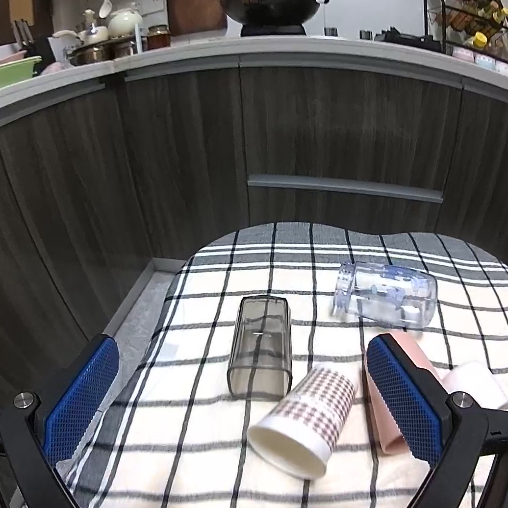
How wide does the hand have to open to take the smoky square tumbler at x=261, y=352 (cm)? 5.4 centimeters
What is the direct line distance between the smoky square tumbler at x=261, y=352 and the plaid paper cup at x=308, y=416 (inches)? 3.0 inches
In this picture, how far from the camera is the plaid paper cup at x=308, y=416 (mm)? 198 millimeters
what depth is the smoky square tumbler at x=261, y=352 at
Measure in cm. 25.6 centimeters
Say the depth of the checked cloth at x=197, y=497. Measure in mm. 193 millimeters
